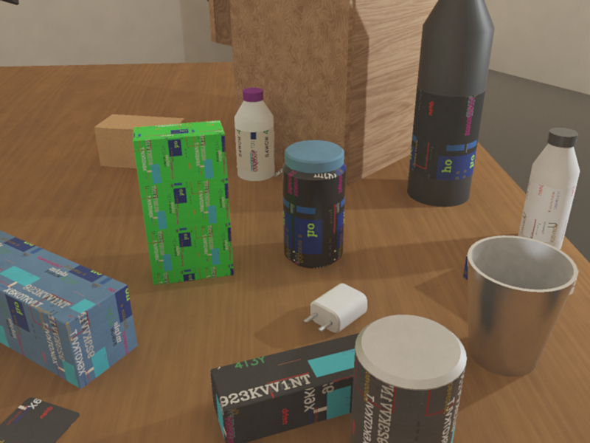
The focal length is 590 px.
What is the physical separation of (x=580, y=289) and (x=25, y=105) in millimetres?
1095

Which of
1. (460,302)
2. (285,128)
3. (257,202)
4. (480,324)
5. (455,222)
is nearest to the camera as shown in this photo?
(480,324)

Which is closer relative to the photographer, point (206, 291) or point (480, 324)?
point (480, 324)

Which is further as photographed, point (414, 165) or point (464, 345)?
point (414, 165)

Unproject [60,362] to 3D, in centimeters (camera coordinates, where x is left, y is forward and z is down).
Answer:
(20.4, 51.5, 12.2)

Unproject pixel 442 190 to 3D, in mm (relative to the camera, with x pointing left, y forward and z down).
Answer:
(-201, 806, -42)

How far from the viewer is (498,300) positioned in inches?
19.12

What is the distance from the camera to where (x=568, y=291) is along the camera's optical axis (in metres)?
0.481

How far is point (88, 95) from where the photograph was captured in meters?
1.292

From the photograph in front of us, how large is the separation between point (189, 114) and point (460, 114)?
1.960 feet

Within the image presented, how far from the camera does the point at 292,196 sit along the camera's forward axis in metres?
0.643

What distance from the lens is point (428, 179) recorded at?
0.806 m

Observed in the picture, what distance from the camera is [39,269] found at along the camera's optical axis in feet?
1.813

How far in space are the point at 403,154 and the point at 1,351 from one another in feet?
2.153

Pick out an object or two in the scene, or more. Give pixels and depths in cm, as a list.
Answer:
- jar (313, 203): 63.6 cm
- plug (338, 308): 57.4 cm
- box (185, 200): 61.4 cm
- cup (510, 311): 48.5 cm

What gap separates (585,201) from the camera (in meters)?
2.336

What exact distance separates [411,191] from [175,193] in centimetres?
36.9

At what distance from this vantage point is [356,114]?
2.748ft
